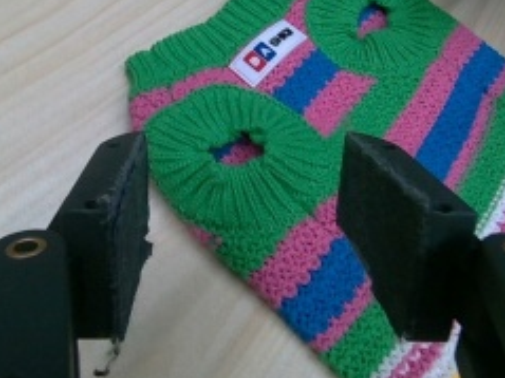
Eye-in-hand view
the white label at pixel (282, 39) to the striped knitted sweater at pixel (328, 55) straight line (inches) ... 0.8
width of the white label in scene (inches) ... 0.6
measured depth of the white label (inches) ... 7.6
